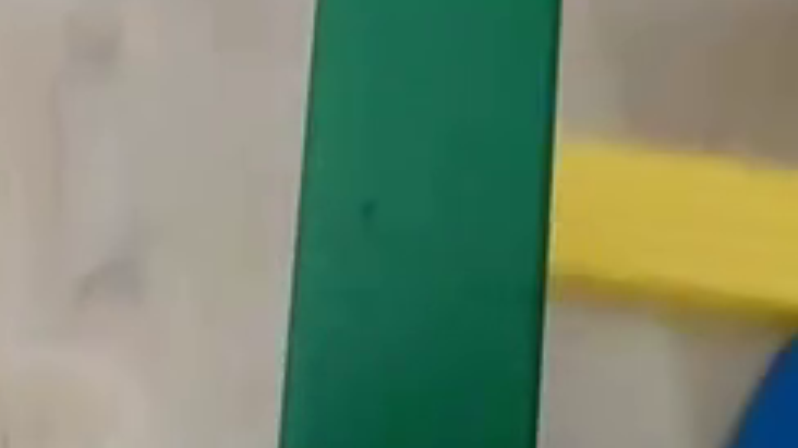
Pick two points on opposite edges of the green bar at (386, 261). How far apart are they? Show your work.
Real span ≈ 2.3 cm
Edges: (295, 254), (539, 273)
Span in pixels = sqrt((539 - 295)^2 + (273 - 254)^2) = 245 px
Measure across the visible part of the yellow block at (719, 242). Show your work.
Real span ≈ 2.5 cm
Edges: (710, 304), (732, 158)
Span in pixels = sqrt((732 - 710)^2 + (304 - 158)^2) = 148 px
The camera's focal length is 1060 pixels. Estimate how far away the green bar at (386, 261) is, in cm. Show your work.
Depth = focal length * real span / span in pixels = 1060 * 2.3 / 245 = 10.0 cm
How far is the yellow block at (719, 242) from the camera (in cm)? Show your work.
Depth = focal length * real span / span in pixels = 1060 * 2.5 / 148 = 17.9 cm
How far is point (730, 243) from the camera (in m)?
0.173
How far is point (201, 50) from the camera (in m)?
0.213
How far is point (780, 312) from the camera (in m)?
0.174
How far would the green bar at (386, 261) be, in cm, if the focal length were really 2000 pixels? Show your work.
Depth = focal length * real span / span in pixels = 2000 * 2.3 / 245 = 18.8 cm
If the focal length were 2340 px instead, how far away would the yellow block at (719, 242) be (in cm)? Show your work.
Depth = focal length * real span / span in pixels = 2340 * 2.5 / 148 = 39.5 cm
